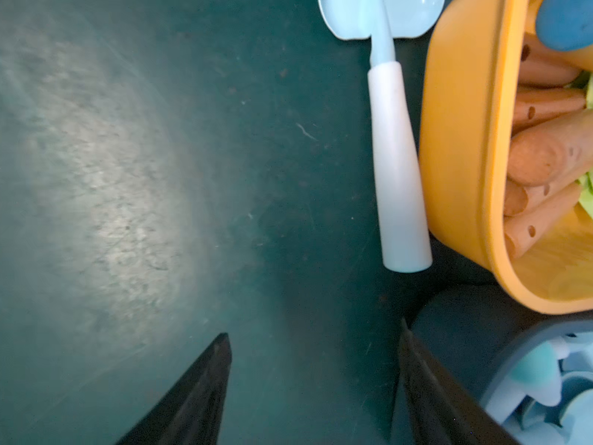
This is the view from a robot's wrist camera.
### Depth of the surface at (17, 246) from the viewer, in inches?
5.0

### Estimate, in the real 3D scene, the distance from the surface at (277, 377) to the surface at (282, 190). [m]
0.111

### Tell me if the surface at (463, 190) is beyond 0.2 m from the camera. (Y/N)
N

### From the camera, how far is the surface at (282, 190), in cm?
14.3

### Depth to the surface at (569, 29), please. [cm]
9.6

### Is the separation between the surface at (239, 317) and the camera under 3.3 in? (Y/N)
N

